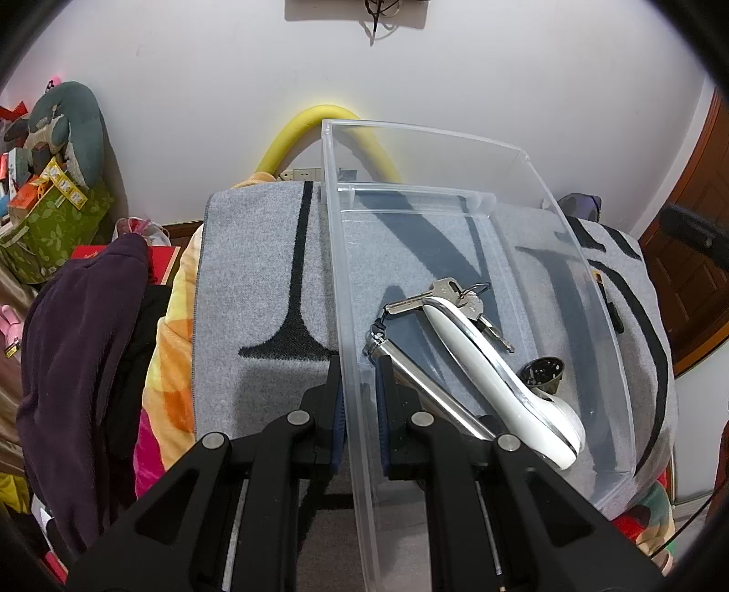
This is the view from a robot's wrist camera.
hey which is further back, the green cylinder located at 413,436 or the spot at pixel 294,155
no green cylinder in view
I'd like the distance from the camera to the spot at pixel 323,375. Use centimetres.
16.0 cm
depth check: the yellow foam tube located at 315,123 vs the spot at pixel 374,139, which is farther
the yellow foam tube located at 315,123
